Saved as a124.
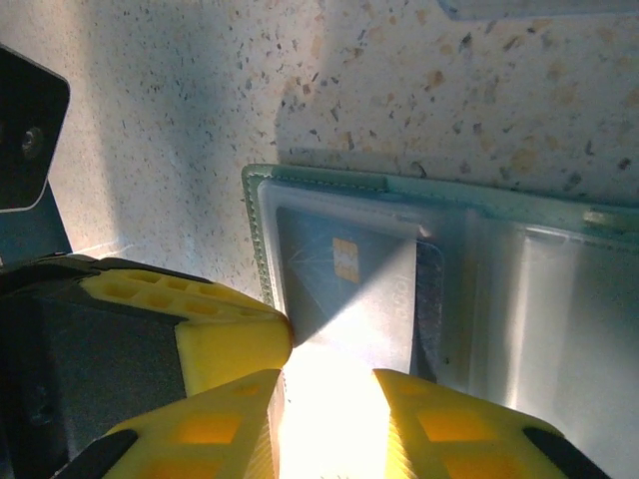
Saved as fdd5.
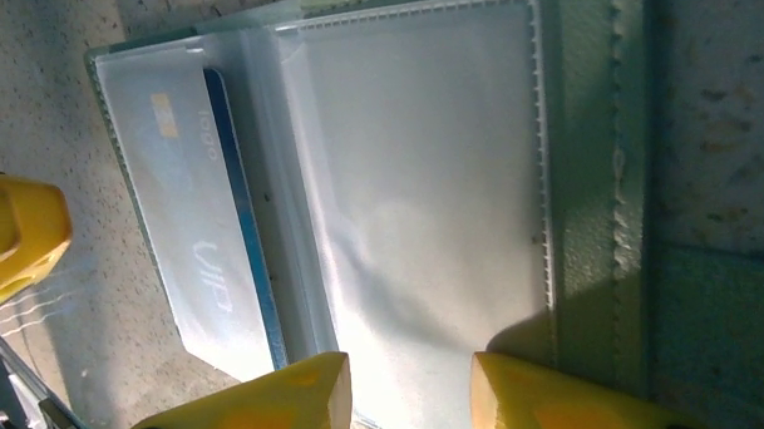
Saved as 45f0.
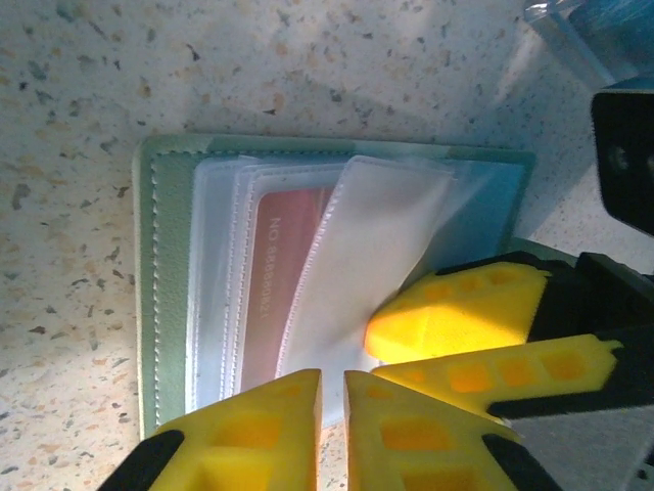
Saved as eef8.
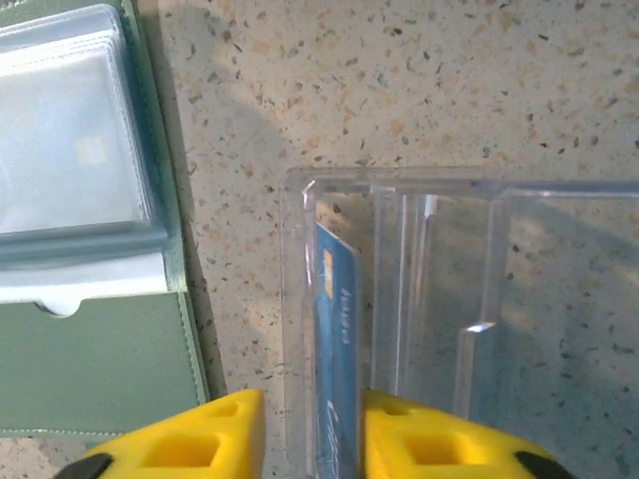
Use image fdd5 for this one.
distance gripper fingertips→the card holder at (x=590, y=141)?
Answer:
2.2 inches
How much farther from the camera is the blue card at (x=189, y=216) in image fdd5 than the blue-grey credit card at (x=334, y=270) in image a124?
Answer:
1.1 inches
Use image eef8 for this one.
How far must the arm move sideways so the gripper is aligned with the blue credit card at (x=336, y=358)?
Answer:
0.2 inches right
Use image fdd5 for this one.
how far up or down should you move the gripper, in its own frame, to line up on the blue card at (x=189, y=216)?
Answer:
0.4 inches up
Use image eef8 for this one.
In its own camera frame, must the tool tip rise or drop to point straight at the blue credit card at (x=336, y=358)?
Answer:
up
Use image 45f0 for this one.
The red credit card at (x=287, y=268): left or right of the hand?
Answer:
left
